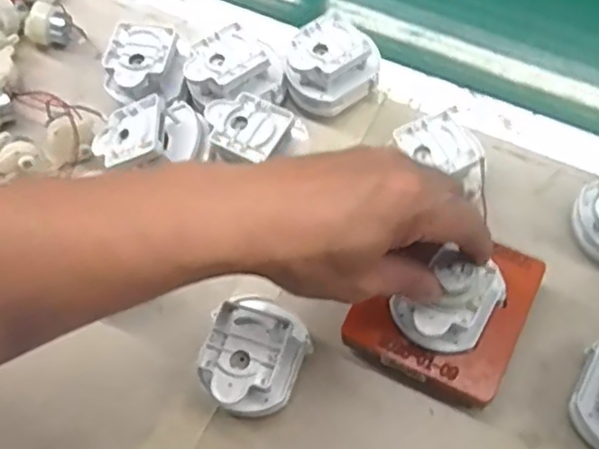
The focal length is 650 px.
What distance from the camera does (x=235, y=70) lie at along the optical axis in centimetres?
46.0

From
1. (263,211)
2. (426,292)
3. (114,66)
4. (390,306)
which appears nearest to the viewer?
(263,211)

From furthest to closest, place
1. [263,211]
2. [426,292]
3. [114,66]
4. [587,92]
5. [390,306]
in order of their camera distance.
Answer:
[587,92], [114,66], [390,306], [426,292], [263,211]

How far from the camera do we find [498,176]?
1.512 feet

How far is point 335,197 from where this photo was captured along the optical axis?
29.2 cm

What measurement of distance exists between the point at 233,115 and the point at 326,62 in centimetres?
7.6

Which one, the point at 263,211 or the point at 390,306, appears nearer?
the point at 263,211

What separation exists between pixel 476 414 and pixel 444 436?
26mm

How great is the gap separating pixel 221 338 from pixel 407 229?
0.139 metres

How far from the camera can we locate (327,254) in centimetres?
29.0

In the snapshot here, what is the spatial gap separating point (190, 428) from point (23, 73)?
31.5 centimetres

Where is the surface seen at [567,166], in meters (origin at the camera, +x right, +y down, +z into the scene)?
(0.195, -0.042, 0.463)

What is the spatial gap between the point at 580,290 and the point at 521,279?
51 mm

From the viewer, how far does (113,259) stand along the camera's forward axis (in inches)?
10.99

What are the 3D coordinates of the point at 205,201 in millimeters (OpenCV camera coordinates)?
(-41, -10, 286)

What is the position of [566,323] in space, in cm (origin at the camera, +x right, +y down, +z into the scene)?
(17.3, 6.4, 40.6)

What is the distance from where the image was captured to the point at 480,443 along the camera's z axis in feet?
1.242

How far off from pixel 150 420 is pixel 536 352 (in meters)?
0.247

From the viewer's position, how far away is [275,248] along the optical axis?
286 mm

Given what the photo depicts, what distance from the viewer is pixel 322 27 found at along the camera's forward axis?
47.0 centimetres

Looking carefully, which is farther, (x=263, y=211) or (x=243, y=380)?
(x=243, y=380)

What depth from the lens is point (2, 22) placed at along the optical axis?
527 mm

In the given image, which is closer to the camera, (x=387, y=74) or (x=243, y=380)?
(x=243, y=380)
